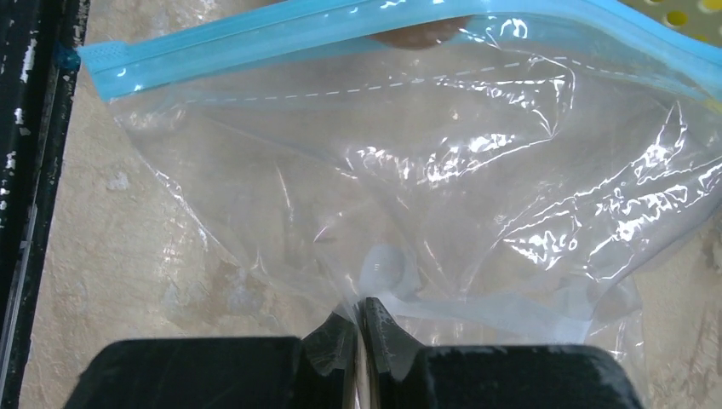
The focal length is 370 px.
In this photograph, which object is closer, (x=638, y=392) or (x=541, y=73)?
(x=541, y=73)

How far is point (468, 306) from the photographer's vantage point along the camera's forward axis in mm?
188

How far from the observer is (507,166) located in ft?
0.640

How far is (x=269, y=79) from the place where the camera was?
17.3 cm

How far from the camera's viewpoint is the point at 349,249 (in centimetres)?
18.0

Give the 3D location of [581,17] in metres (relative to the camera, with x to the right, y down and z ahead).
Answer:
(0.096, -0.086, 0.163)

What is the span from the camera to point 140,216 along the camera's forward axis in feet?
0.553

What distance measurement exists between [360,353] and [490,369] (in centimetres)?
5.6

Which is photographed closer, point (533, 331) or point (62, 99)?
point (62, 99)

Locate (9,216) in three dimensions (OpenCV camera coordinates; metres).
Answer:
(-0.155, 0.003, 0.158)

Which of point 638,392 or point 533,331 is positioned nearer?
point 533,331

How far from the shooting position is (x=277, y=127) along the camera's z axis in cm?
17.6

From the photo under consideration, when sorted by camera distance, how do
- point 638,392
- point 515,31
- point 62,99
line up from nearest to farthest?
point 62,99 → point 515,31 → point 638,392

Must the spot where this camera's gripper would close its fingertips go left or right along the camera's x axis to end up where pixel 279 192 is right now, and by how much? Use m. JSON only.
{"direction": "left", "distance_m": 0.040}

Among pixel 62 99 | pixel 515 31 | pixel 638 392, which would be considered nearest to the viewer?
pixel 62 99

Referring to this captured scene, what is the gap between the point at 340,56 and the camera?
0.578ft

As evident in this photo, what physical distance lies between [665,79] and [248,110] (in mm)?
217

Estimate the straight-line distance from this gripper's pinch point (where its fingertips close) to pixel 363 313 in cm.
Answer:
2.9

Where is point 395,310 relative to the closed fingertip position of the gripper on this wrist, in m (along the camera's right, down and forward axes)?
(0.016, 0.013, 0.034)

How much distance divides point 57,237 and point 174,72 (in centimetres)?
10.5

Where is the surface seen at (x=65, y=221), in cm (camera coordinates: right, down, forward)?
(-13.6, 0.6, 16.4)

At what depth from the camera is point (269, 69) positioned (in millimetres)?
172

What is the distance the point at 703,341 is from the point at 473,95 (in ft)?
0.686

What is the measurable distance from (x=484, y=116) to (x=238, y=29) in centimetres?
12.6

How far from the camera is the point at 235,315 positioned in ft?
0.584

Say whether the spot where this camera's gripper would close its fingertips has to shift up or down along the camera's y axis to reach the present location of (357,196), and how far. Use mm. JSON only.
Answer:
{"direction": "up", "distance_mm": 42}

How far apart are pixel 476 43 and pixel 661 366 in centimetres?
21.9
